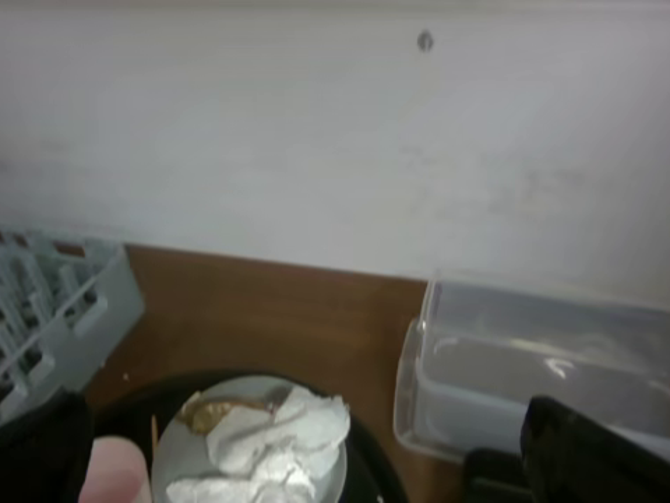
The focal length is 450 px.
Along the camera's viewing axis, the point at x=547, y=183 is 57.2 centimetres out.
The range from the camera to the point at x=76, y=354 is 49.3 centimetres.
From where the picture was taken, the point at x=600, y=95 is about 50.5 centimetres away.
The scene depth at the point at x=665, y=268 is 61.0 centimetres.
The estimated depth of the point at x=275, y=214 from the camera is 66.6 centimetres.
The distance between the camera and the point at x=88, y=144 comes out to 65.0 centimetres.
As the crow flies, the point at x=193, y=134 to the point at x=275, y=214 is 16.0 centimetres.
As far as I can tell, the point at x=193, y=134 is 61.3 centimetres from the camera.
